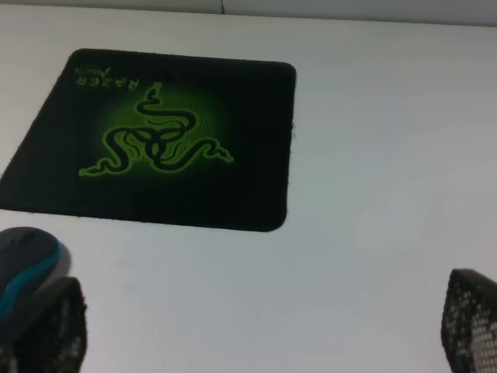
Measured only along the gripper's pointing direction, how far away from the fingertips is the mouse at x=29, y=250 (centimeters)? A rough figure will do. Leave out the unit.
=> 24
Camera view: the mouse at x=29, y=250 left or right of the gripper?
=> left
